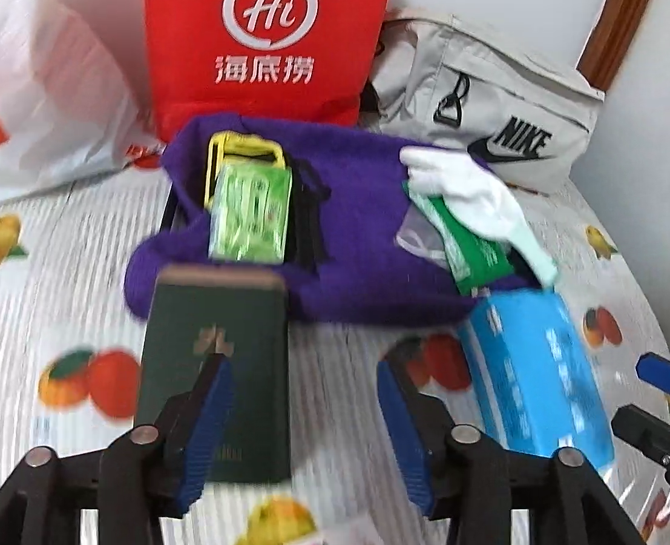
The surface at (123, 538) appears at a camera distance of 1.7in.
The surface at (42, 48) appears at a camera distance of 6.6in.
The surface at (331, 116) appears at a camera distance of 15.3in.
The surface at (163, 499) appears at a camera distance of 2.3in.
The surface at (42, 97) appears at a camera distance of 7.6in.
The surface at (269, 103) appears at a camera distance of 13.9in.
